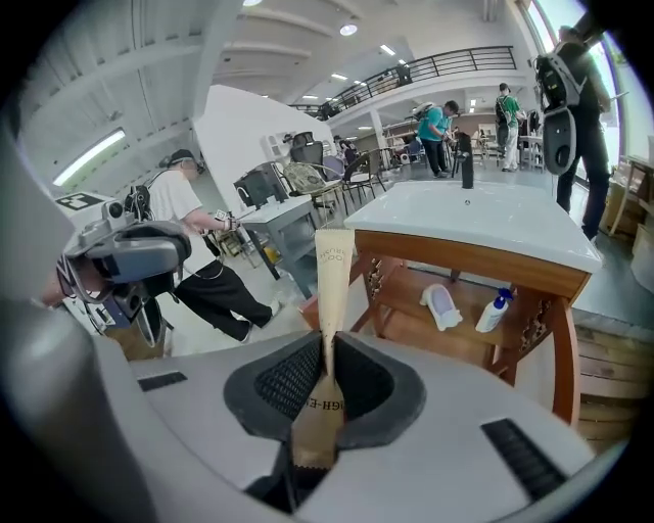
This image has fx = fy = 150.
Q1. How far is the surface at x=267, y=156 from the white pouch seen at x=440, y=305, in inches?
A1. ~163.0 inches

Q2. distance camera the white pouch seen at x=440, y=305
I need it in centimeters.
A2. The white pouch seen at x=440, y=305 sits about 43.0 centimeters away.

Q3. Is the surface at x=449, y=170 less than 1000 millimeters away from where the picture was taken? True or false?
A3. false

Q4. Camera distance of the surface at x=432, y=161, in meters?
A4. Its depth is about 2.224 meters.

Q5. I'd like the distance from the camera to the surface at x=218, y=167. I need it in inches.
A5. The camera is 86.7 inches from the surface at x=218, y=167.

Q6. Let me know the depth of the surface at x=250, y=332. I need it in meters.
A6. Approximately 1.185 meters.

